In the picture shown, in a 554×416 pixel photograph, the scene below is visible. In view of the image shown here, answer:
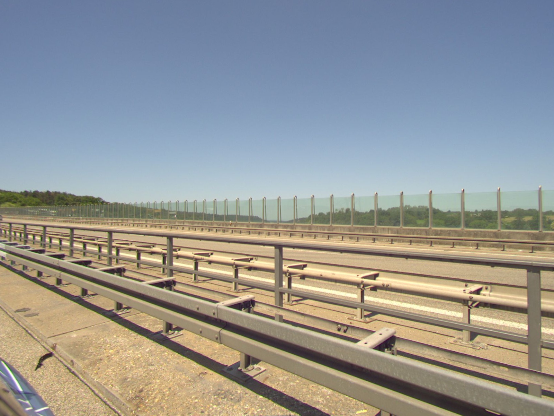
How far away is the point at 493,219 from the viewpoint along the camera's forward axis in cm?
2015

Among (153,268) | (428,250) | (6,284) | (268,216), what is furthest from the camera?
(268,216)

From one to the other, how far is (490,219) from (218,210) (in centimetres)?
2672

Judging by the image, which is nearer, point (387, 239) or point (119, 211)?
point (387, 239)

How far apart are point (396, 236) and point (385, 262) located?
1002cm

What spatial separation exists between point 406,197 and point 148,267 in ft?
63.3

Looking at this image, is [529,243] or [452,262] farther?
[529,243]

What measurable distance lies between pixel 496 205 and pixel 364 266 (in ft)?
42.5

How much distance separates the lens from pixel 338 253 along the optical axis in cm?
1683

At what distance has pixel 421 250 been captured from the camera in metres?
20.7

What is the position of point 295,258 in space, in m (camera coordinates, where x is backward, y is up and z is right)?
(-14.37, -2.04, 0.79)

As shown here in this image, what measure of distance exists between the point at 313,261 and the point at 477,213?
1286cm

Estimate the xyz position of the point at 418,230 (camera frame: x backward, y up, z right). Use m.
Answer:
(-23.10, -1.47, 9.59)

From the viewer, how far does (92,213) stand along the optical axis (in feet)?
214

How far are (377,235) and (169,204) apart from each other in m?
30.1

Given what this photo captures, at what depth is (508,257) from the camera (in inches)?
658

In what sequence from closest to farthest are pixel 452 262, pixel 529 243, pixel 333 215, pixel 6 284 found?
pixel 6 284 < pixel 452 262 < pixel 529 243 < pixel 333 215

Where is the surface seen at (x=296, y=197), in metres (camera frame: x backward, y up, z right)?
(-30.98, 0.91, 1.79)

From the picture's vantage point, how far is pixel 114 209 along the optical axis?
58.4 metres

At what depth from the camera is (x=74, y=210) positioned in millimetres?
72250

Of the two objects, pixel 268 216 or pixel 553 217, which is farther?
pixel 268 216

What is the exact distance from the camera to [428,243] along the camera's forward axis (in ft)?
74.2

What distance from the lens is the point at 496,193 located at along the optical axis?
20.2 m
